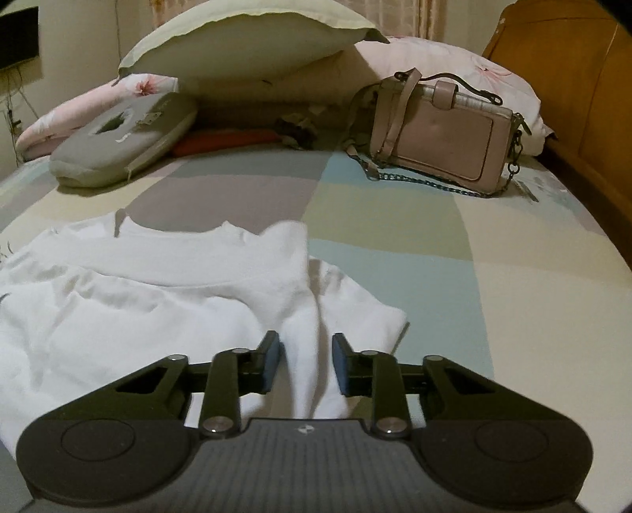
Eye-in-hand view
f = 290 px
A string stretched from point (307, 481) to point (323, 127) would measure 561 mm.
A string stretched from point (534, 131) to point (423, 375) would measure 580 mm.
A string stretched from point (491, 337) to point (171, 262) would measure 259 mm.
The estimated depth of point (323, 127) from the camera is 509 mm.
